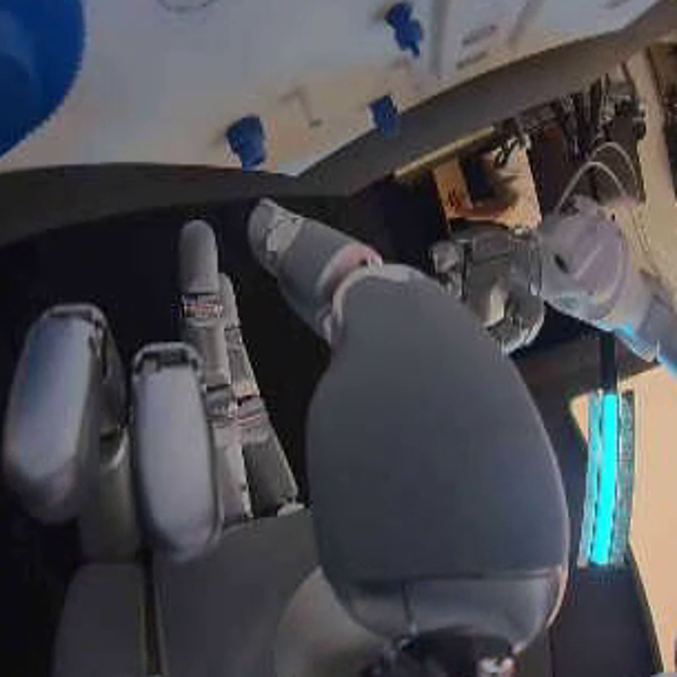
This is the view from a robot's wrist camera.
1. i need the depth for pixel (x=256, y=134)
Give it in cm. A rough figure will do.
It's 16 cm away.
2. If you stretched a string from pixel (x=258, y=129) straight to pixel (x=529, y=247), how long would it be, in cm? A rough figure will do.
That's roughly 28 cm.
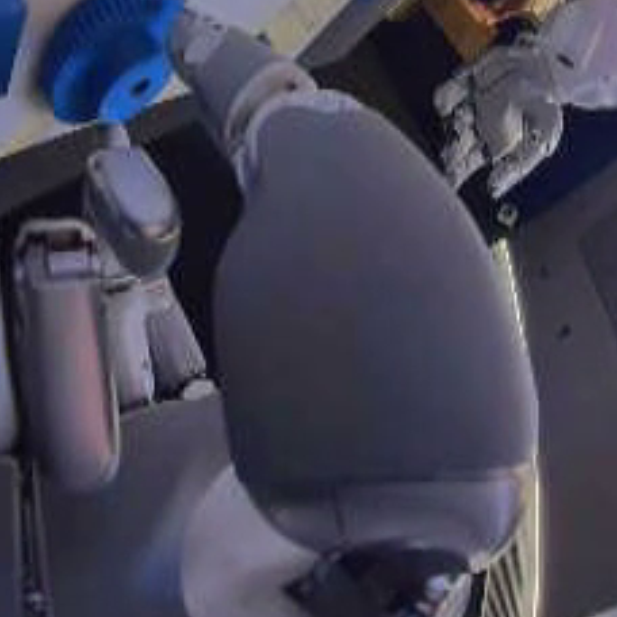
3. i need the depth for pixel (x=87, y=33)
Give it in cm. A rough figure will do.
It's 8 cm away.
4. If you stretched a string from pixel (x=66, y=96) straight to the gear @ (x=112, y=47), how long would it be, in cm? A rough figure will do.
That's roughly 2 cm.
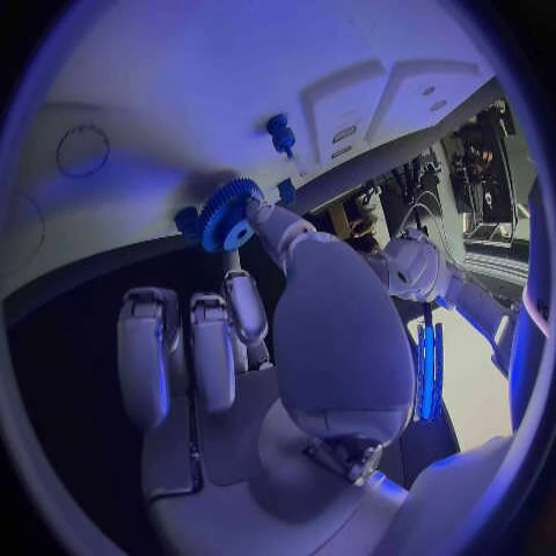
5. i need the depth for pixel (x=263, y=123)
Give it in cm. A rough figure will do.
It's 8 cm away.
6. If you stretched a string from pixel (x=263, y=123) straight to pixel (x=204, y=138), how long would it be, in cm? A rough figure will do.
That's roughly 4 cm.
